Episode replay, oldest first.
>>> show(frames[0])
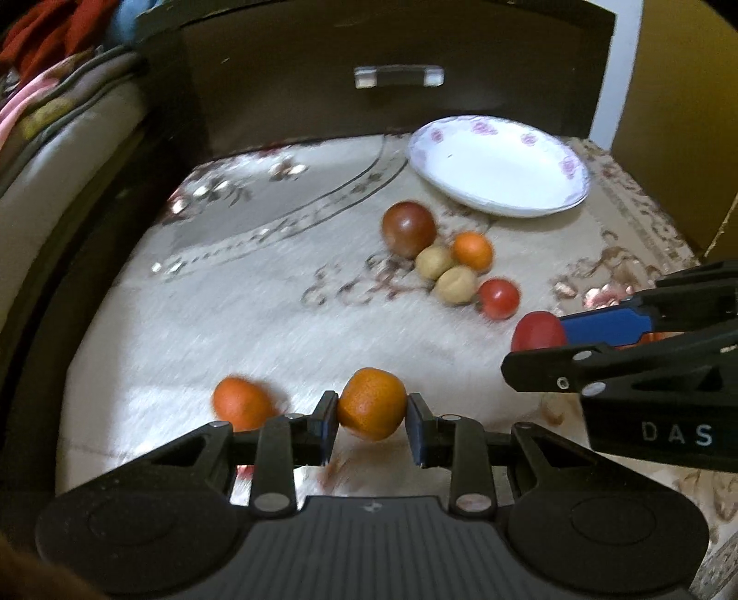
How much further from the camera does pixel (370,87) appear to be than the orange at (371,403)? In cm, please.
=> 17.5
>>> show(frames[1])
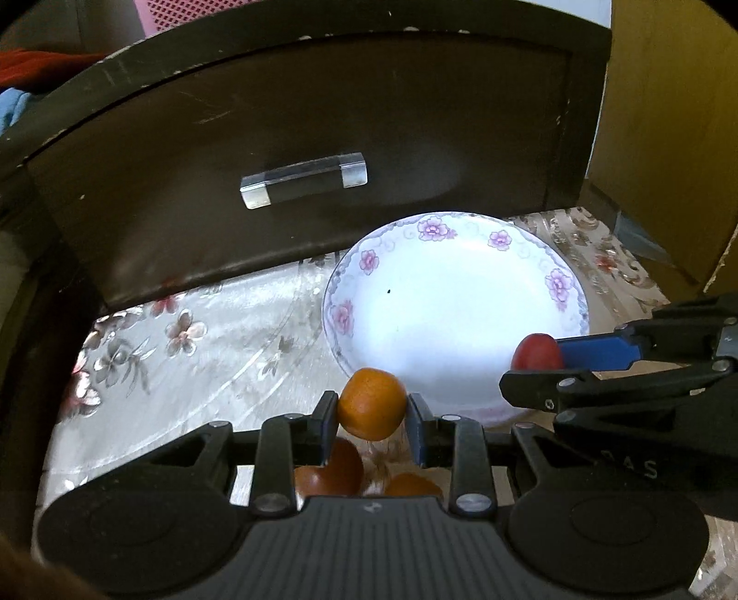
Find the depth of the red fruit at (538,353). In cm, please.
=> 15.5
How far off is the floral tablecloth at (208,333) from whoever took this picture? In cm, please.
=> 25.8
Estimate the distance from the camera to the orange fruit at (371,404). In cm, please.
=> 13.5
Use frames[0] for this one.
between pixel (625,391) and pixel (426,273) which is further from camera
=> pixel (426,273)
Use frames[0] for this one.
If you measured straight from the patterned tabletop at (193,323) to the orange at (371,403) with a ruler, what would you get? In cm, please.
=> 16.0
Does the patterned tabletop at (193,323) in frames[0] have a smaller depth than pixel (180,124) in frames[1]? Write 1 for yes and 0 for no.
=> 0
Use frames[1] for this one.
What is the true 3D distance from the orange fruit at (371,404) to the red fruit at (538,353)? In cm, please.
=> 8.6
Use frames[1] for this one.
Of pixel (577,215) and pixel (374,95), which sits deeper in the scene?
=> pixel (577,215)
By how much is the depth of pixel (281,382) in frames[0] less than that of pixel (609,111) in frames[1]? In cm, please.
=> 36.8
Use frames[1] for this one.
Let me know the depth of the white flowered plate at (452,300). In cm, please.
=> 25.5
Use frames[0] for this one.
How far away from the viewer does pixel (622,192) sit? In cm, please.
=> 30.5
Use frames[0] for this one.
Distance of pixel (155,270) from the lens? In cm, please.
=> 25.2
